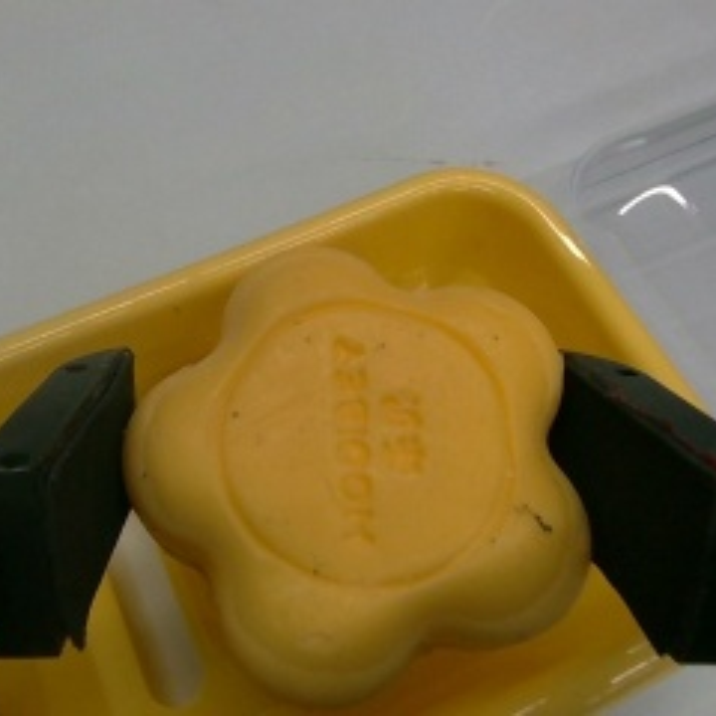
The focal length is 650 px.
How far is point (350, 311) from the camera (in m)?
0.081
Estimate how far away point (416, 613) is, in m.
0.072
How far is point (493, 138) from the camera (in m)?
0.174
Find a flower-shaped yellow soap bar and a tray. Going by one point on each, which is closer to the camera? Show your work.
Flower-shaped yellow soap bar: pixel (344, 478), depth ≈ 7.5 cm
Tray: pixel (454, 228), depth ≈ 13.0 cm
Compare the depths: 7.5 < 13.0
Answer: flower-shaped yellow soap bar
